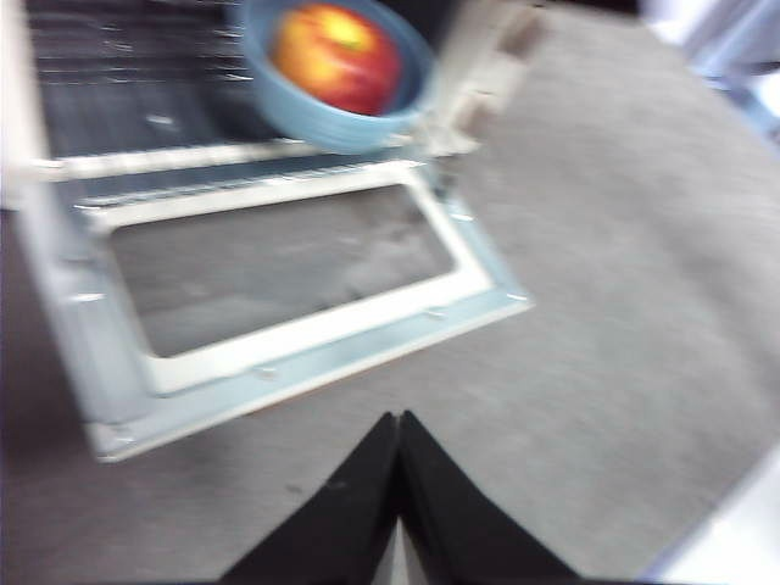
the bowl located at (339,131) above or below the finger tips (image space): above
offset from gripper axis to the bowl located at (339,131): left 4 centimeters; up 4 centimeters
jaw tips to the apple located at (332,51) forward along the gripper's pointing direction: 27 centimeters
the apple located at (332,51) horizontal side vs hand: left
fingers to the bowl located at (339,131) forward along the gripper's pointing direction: 26 centimeters
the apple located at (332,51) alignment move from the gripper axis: left 4 centimeters; up 9 centimeters
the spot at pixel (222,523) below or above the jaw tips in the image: below
